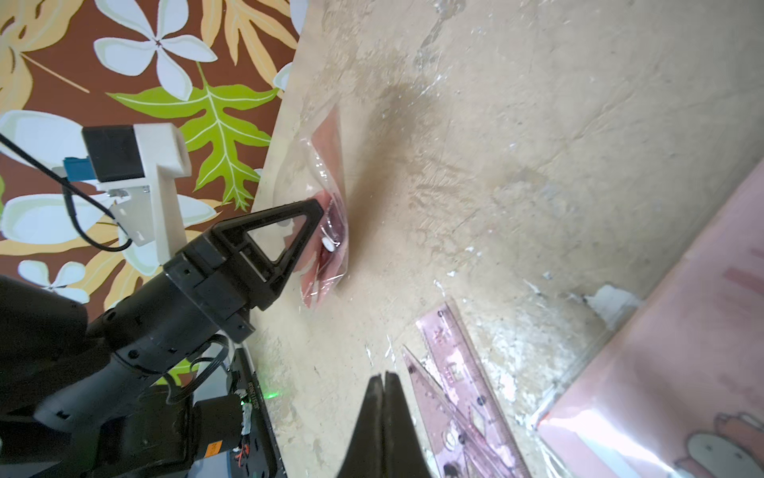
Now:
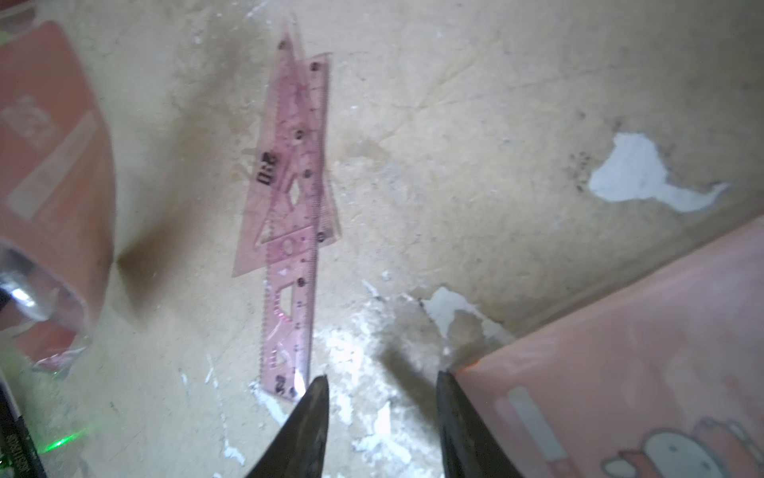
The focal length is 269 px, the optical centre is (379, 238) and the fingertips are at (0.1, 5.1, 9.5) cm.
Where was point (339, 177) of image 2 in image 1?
[500, 199]
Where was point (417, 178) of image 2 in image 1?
[576, 194]
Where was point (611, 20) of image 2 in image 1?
out of view
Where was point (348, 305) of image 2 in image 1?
[510, 300]
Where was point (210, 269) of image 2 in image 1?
[391, 272]
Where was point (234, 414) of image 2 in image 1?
[408, 383]
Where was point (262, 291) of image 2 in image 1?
[432, 288]
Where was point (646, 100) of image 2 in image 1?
out of view
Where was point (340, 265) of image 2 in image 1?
[501, 268]
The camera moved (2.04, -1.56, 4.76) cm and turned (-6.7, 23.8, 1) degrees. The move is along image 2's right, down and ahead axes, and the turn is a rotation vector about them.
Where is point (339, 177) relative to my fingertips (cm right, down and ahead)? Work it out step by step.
Match in image 1: (500, 199)
Lens distortion: small
Without the rotation = (500, 199) rotated by (6.7, -23.8, -1) degrees = (381, 170)
Disparity in x = 381 - 339 = 42 px
Pixels from centre = 381 - 379 = 2 px
Depth = (focal length * move right - pixels from centre * move ahead) / disparity = (269 * 2.04 - 2 * 4.76) / 42 = (548.76 - 9.52) / 42 = 539.24 / 42 = 12.8 cm
Right of the camera ~ -1.9 cm
Down from the camera ~ -2.7 cm
From the fingertips = (right, down, depth) - fingertips = (-1.9, -2.7, 12.8) - (0.1, 5.1, 9.5) = (-2.0, -7.8, 3.3) cm
Would closing now pinch that exact spot? no
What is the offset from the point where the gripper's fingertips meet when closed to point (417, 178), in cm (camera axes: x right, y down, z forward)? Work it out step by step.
Match in image 1: (576, 194)
Lens distortion: small
Without the rotation = (576, 194) rotated by (6.7, -23.8, -1) degrees = (440, 169)
Disparity in x = 440 - 417 = 23 px
Pixels from centre = 440 - 379 = 61 px
Depth = (focal length * move right - pixels from centre * move ahead) / disparity = (269 * 2.04 - 61 * 4.76) / 23 = (548.76 - 290.36) / 23 = 258.4 / 23 = 11.2 cm
Right of the camera ~ 1.6 cm
Down from the camera ~ -2.3 cm
From the fingertips = (right, down, depth) - fingertips = (1.6, -2.3, 11.2) - (0.1, 5.1, 9.5) = (1.5, -7.4, 1.7) cm
Would closing now pinch that exact spot? no
